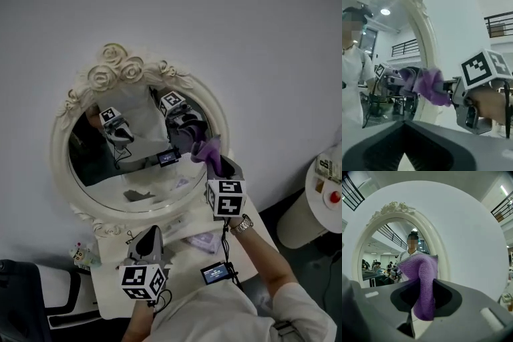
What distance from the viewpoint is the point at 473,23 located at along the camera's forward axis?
84.4 centimetres

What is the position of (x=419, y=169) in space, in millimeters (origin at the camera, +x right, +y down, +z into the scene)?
(-4, 81, 97)

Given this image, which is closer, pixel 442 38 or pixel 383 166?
pixel 383 166

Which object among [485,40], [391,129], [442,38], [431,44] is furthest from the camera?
[485,40]

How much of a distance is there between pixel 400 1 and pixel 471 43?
0.621m

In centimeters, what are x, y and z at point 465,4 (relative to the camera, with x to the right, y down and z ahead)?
(32.2, -60.8, 72.5)

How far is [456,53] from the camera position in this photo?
56.0 cm

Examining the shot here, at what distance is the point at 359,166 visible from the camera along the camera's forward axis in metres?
0.045

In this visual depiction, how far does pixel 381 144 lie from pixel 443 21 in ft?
1.700

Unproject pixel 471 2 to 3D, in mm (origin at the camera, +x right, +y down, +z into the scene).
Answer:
(451, -752, 874)

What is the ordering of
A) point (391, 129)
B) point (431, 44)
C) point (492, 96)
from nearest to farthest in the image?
point (391, 129) < point (492, 96) < point (431, 44)

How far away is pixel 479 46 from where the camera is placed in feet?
3.143

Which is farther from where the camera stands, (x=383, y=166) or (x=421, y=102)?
(x=421, y=102)

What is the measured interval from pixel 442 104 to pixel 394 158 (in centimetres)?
25.3

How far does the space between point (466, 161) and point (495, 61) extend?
192 mm

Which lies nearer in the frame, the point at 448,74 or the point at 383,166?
the point at 383,166

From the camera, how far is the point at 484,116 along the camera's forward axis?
0.231 m

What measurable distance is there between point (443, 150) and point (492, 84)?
0.207 metres

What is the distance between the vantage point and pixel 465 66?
223 mm

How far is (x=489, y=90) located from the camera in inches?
8.74

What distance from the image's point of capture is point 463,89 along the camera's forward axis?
0.229m

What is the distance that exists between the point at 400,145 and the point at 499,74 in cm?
18.9

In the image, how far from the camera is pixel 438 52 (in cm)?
40.8
